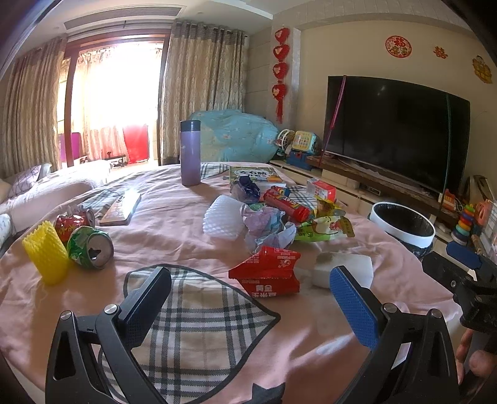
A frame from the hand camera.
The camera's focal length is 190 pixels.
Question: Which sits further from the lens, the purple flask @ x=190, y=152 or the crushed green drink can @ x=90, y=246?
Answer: purple flask

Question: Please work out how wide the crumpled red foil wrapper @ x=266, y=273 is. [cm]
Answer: 7.6

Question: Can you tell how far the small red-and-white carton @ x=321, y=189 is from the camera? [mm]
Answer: 483

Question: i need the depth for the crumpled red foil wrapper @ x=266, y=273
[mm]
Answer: 213

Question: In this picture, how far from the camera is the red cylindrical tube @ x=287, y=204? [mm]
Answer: 358

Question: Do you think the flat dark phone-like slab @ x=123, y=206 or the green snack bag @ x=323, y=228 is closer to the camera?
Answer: green snack bag

